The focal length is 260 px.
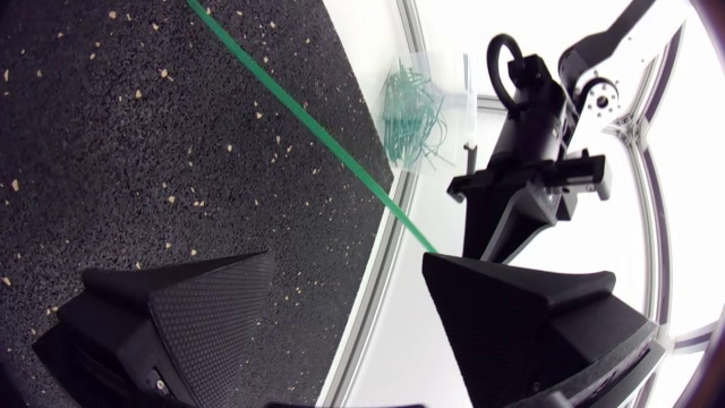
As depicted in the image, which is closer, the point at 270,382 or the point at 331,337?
the point at 270,382

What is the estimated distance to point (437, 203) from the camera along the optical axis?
2.024 ft

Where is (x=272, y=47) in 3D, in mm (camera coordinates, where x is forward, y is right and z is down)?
(193, -70, -127)

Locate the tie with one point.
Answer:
(306, 122)

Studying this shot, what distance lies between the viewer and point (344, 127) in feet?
1.079

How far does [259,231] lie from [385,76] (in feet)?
1.307

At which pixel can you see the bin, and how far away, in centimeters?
[414, 108], 40.1 centimeters

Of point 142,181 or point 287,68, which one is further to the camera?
point 287,68

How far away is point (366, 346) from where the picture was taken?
477mm

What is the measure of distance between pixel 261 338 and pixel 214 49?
266mm

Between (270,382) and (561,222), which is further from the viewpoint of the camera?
(561,222)

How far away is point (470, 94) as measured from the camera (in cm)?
34.9

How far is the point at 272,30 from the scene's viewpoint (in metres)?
0.188

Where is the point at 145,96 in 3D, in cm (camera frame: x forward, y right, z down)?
(10.8, -12.2, -5.6)

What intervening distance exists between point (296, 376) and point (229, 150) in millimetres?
313

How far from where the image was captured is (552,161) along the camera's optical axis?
130 millimetres

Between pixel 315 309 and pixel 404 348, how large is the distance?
0.937 ft

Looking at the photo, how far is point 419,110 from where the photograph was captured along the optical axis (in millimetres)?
393

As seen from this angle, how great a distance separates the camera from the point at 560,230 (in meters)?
0.461
